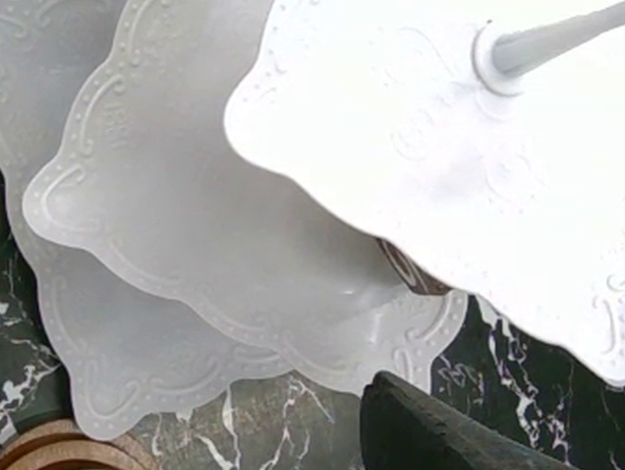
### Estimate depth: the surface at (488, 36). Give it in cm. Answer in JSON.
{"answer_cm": 24.7}

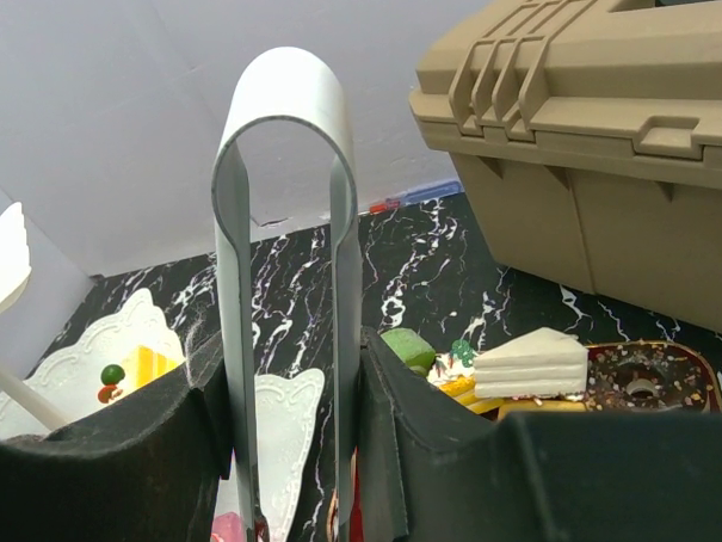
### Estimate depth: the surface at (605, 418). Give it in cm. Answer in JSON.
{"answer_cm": 3.5}

